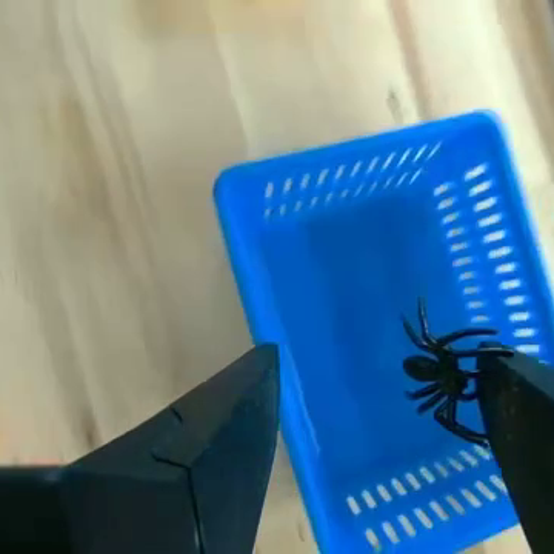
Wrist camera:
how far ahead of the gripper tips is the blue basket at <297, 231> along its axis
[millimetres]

In the gripper's forward direction, the gap from the tips to the blue basket at <297, 231> measures 127 mm.

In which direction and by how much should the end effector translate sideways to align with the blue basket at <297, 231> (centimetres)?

I need to move sideways to line up with the blue basket at <297, 231>, and the move is 3.0 cm to the left.

